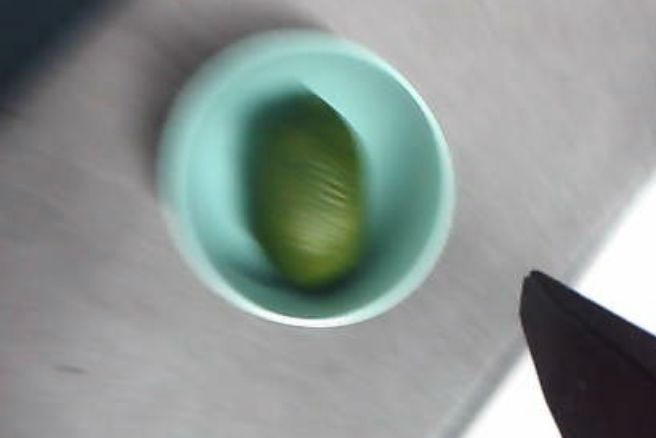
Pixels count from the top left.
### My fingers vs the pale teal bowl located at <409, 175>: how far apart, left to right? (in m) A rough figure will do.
Right 0.07 metres.

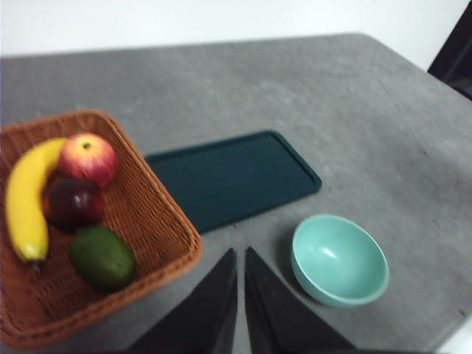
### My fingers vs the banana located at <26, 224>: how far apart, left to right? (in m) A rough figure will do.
Left 0.23 metres.

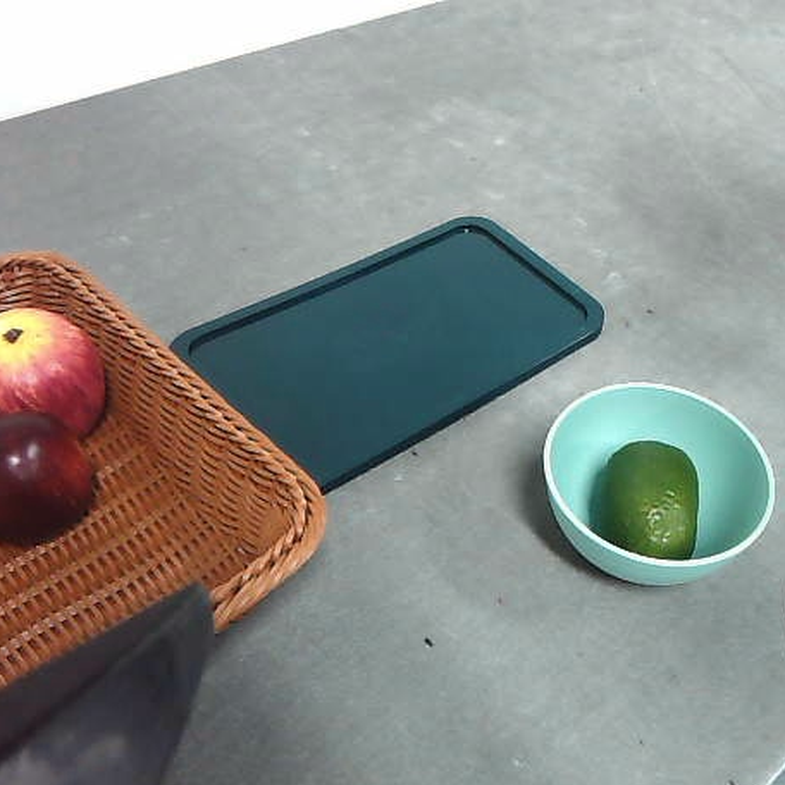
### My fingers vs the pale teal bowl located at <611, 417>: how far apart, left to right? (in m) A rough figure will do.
Right 0.06 metres.

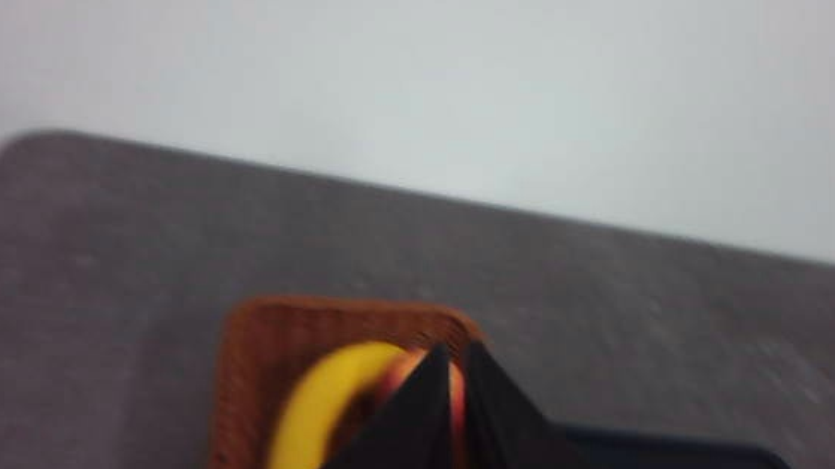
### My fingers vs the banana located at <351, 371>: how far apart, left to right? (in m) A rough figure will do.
Left 0.08 metres.

